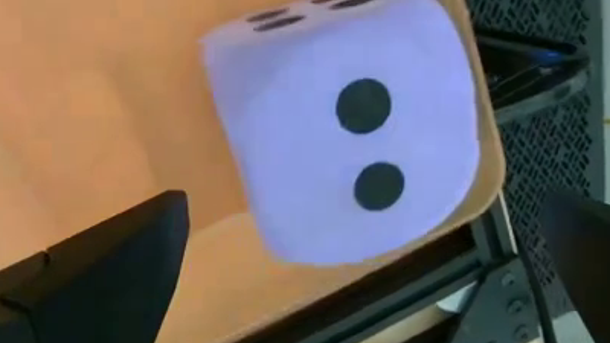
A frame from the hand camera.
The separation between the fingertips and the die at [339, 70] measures 4 cm.
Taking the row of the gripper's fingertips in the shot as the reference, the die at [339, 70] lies above it.
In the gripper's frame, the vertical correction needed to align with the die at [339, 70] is 2 cm up.
